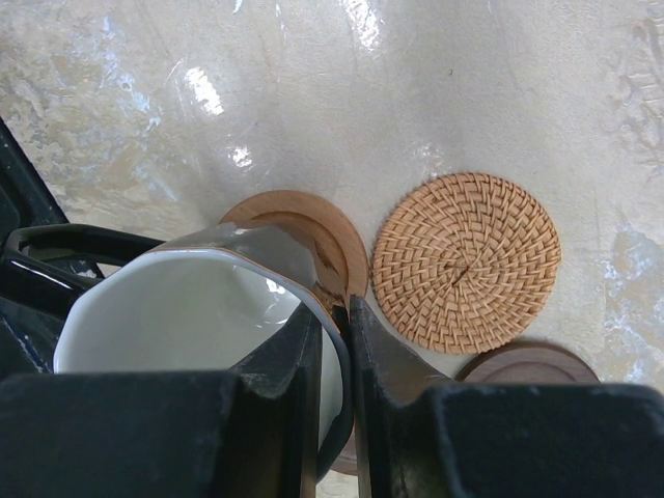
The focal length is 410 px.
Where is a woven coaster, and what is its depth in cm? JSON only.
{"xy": [467, 253], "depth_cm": 21.5}
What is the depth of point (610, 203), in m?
0.211
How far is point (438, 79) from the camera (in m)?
0.204
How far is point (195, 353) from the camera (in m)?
0.156
